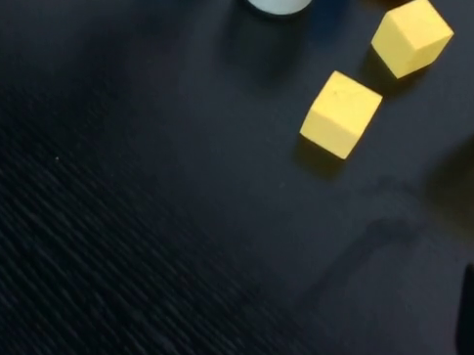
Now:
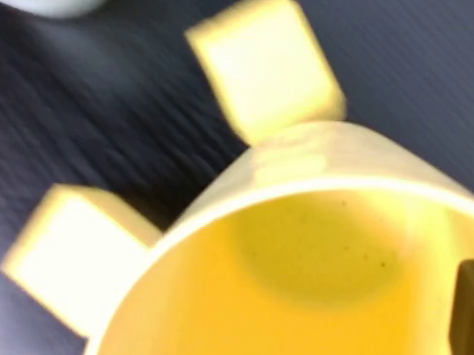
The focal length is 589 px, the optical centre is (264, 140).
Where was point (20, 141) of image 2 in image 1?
[254, 59]
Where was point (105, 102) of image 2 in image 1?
[299, 39]
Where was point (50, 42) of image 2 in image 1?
[262, 9]
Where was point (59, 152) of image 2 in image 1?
[278, 64]
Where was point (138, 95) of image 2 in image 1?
[317, 36]
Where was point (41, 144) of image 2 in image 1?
[267, 60]
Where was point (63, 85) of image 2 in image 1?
[274, 31]
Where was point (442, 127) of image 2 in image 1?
out of view
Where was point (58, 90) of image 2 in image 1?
[271, 33]
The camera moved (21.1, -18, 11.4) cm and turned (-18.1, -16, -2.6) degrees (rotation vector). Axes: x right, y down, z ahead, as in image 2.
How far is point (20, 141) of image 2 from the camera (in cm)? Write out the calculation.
Same point in image 1: (254, 59)
Lens distortion: small
With the camera's turn undone = (254, 59) rotated by (18.1, 16, 2.6) degrees = (440, -151)
Parallax in x = 440 − 20 = 420 px
Pixels from centre = 440 − 264 = 176 px
Depth = (focal length × move right − pixels from centre × move ahead) ÷ parallax = (589 × 21.1 − 176 × 11.4) ÷ 420 = (12427.9 − 2006.4) ÷ 420 = 10421.5 ÷ 420 = 24.8 cm
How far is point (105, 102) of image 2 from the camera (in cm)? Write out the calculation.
Same point in image 1: (299, 39)
Lens distortion: small
With the camera's turn undone = (299, 39) rotated by (18.1, 16, 2.6) degrees = (498, -180)
Parallax in x = 498 − 105 = 393 px
Pixels from centre = 498 − 264 = 234 px
Depth = (focal length × move right − pixels from centre × move ahead) ÷ parallax = (589 × 21.1 − 234 × 11.4) ÷ 393 = (12427.9 − 2667.6) ÷ 393 = 9760.3 ÷ 393 = 24.8 cm
